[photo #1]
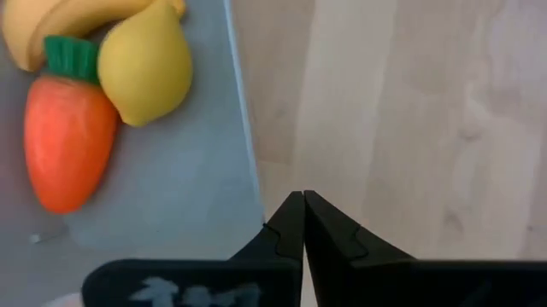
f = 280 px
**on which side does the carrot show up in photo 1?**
Left

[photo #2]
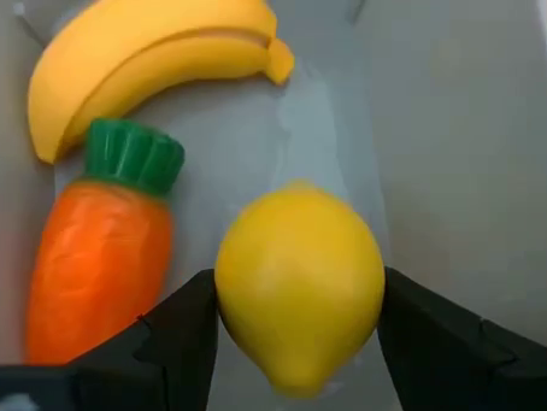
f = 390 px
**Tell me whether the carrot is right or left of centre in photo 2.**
Left

